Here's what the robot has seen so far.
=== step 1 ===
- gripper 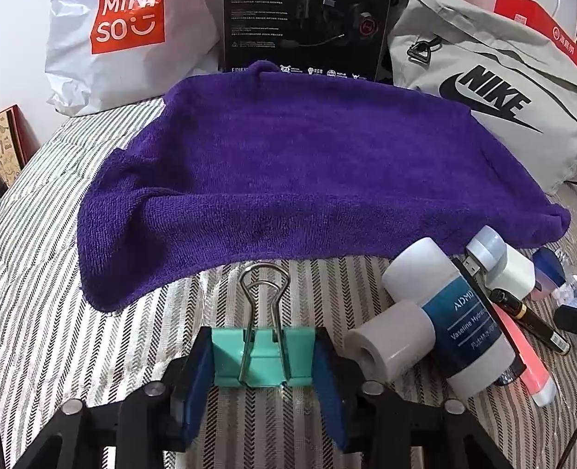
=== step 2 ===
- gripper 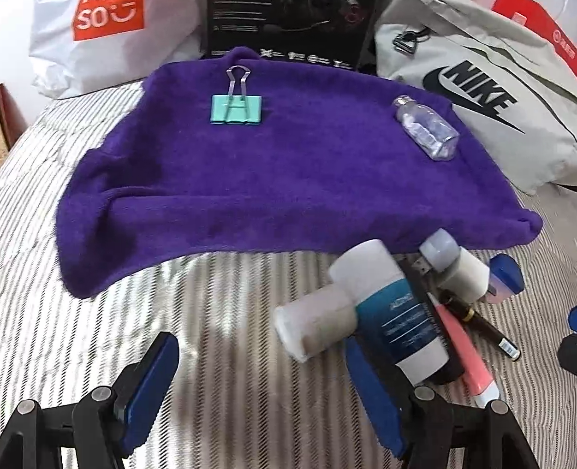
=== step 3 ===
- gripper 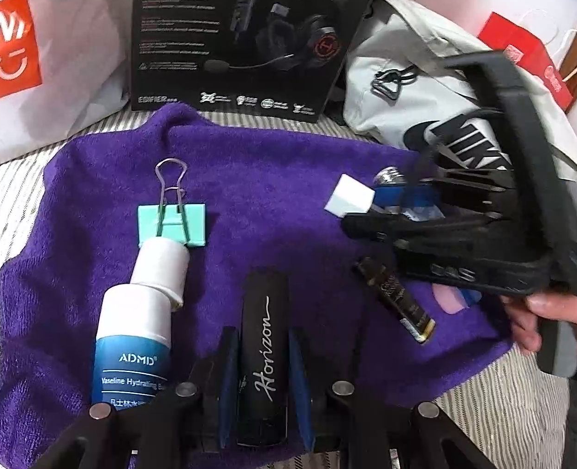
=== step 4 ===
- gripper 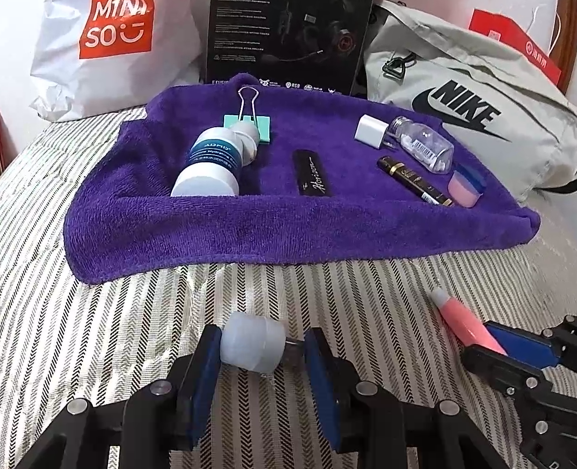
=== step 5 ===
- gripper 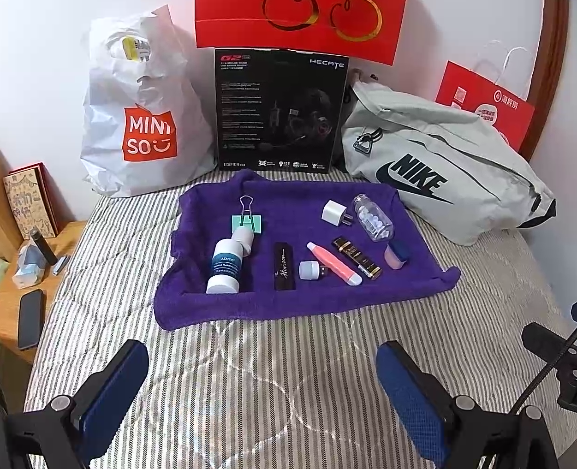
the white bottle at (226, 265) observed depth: 30.9 centimeters
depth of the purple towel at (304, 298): 29.9 centimeters
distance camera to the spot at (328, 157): 51.4 centimeters
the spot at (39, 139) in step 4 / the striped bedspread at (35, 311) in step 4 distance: 27.4 centimeters
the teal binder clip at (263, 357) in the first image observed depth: 10.4 centimeters
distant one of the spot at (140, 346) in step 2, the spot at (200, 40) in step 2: the spot at (200, 40) in step 2
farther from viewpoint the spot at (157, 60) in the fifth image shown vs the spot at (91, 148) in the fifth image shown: the spot at (91, 148) in the fifth image shown
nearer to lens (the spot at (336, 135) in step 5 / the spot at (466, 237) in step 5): the spot at (466, 237) in step 5
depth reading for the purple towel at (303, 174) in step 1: 19.6 centimeters
